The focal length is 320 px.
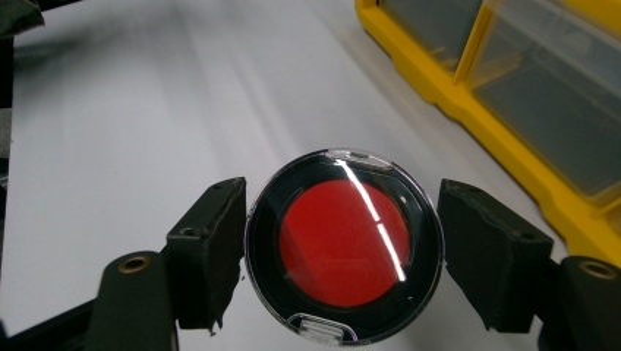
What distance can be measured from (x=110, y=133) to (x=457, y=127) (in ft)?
0.952

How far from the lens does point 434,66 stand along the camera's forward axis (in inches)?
9.86

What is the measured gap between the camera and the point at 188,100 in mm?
289

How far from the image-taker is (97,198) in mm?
243

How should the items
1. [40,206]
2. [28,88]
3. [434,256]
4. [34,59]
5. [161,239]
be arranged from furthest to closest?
[34,59]
[28,88]
[40,206]
[161,239]
[434,256]

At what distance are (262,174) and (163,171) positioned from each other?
3.18 inches

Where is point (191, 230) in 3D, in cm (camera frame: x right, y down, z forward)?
(-2.6, 1.2, 6.8)

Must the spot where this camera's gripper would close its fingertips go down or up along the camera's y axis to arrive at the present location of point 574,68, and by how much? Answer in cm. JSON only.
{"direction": "up", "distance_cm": 6.1}

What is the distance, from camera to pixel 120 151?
0.265m

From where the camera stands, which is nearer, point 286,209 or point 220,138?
point 286,209

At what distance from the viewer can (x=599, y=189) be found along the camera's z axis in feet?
0.568

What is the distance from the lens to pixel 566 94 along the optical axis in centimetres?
17.1

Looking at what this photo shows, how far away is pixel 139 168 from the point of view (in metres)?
0.253

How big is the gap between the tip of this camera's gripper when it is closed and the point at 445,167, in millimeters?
148

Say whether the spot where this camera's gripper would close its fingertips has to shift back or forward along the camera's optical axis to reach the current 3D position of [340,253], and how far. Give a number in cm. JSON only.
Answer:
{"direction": "back", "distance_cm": 3.1}

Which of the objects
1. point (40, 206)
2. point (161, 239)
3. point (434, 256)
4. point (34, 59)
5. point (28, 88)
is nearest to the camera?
point (434, 256)

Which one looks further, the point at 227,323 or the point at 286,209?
the point at 227,323

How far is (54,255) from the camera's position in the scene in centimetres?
22.1

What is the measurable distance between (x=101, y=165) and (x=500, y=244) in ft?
0.935

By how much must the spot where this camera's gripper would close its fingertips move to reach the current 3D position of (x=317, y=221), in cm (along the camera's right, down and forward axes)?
(-0.7, 0.6, -2.8)

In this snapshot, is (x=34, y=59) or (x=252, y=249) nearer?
(x=252, y=249)

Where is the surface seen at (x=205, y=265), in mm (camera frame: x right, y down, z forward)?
(-22, 19, 66)

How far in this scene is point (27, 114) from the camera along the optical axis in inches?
11.69

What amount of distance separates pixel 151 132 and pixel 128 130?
0.023m

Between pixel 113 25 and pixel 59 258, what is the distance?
0.902 ft

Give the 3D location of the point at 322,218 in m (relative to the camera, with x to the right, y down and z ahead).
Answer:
(0.003, 0.012, 0.085)

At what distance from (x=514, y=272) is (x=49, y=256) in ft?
0.905
